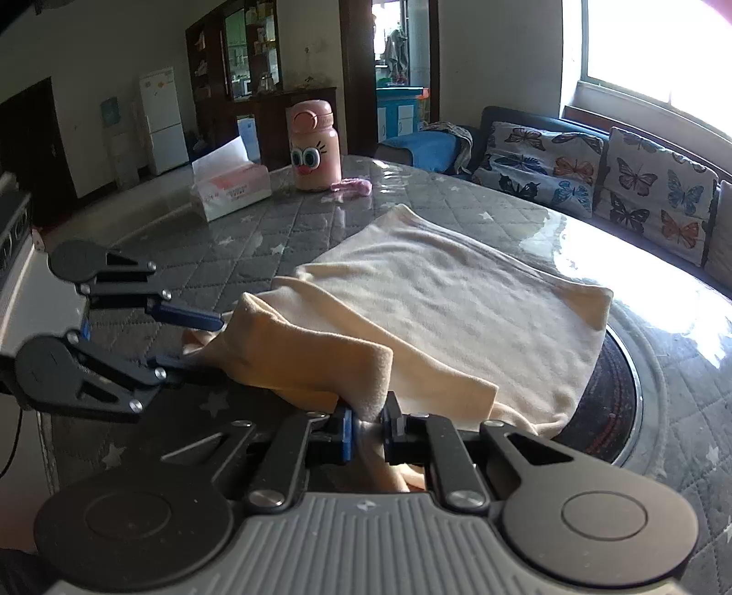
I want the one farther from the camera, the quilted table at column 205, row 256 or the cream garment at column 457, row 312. The quilted table
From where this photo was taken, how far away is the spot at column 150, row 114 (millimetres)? 3130 millimetres
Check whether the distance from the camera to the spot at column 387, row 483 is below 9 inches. Yep
